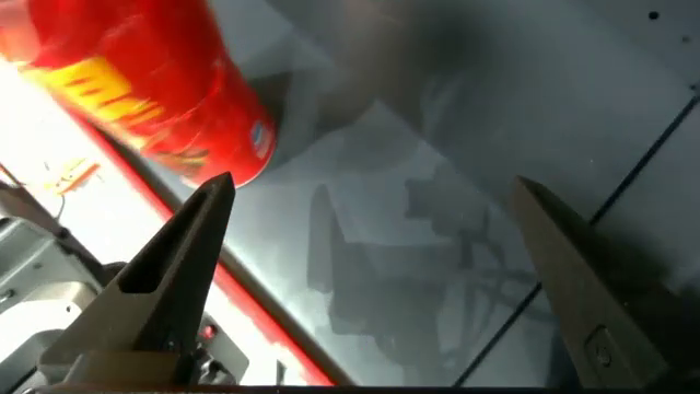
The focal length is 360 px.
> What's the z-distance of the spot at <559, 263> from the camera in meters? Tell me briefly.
Estimated at 0.091 metres.
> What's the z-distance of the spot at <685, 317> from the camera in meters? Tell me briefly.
Estimated at 0.069 metres.
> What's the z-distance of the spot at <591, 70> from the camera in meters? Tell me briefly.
Estimated at 0.257 metres.
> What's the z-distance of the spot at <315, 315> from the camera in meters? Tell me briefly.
Estimated at 0.211 metres.
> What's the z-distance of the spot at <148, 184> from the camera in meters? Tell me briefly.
Estimated at 0.223 metres.
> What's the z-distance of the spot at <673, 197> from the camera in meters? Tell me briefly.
Estimated at 0.240 metres.
